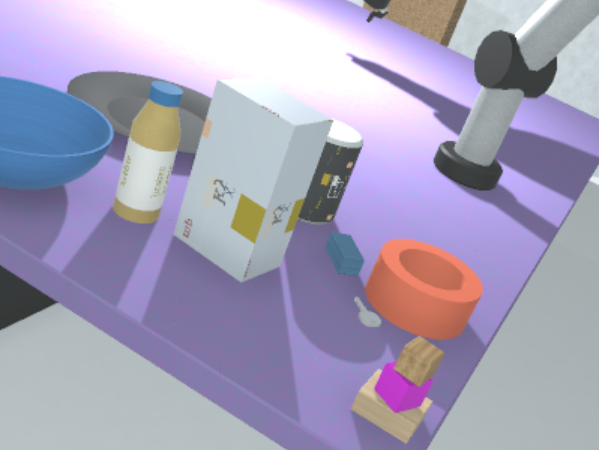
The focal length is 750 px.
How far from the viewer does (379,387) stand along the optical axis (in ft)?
1.990

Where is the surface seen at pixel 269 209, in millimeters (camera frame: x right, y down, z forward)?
(-27, -14, 699)

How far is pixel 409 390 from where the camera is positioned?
58.4cm

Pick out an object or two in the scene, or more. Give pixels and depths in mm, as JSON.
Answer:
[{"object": "block", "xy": [419, 360], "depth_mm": 577}, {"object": "bottle", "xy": [149, 155], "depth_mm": 734}]

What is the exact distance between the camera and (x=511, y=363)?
2563 mm

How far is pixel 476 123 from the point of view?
117.7 centimetres

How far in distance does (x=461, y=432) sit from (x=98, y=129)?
1648mm

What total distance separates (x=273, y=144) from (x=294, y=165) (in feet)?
0.104

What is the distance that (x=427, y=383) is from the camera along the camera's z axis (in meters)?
0.594

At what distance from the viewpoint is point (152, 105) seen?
0.724m

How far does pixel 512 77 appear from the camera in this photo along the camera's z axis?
43.89 inches

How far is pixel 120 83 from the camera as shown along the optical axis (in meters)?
1.052

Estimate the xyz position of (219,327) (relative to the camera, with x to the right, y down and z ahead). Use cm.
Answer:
(-6.9, 9.0, 65.8)

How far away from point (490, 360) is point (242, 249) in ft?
6.561

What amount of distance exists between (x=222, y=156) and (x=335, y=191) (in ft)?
0.659
